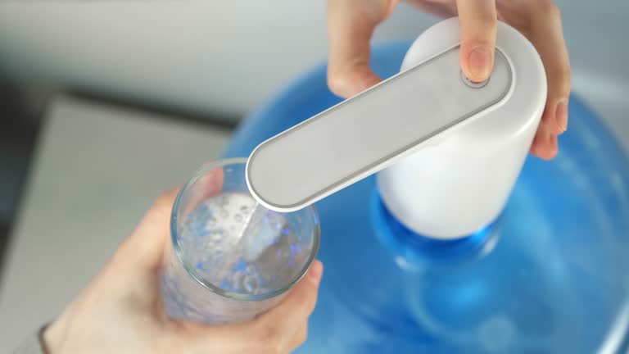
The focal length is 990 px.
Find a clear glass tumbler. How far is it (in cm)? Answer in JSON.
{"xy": [232, 248], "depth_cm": 47.1}
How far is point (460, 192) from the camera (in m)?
0.451
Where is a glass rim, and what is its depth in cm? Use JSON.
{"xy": [201, 279], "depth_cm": 43.7}
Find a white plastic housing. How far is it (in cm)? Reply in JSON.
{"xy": [469, 152], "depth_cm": 42.4}
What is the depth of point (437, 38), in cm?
44.1
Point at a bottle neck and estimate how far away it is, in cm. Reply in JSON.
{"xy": [427, 246], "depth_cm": 53.1}
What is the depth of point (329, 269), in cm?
53.6
